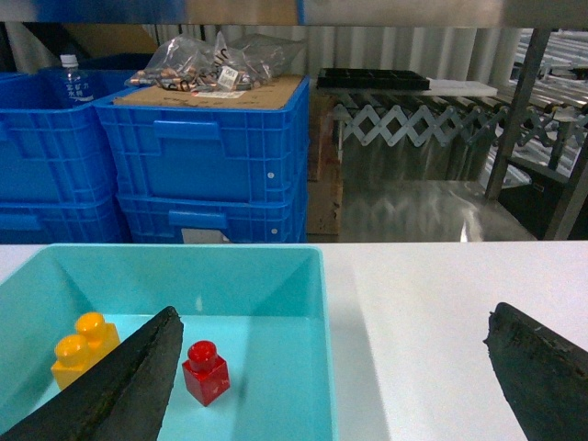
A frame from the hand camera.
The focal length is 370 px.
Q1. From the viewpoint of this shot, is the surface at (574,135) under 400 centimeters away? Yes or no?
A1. yes

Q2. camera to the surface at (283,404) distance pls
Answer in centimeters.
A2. about 35.3 centimeters

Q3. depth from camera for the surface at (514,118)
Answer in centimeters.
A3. about 121.1 centimeters

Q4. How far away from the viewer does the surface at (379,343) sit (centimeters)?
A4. about 42.8 centimeters

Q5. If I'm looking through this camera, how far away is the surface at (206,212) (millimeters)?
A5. about 649 millimeters

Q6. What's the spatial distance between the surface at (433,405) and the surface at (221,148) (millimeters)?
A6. about 461 millimeters

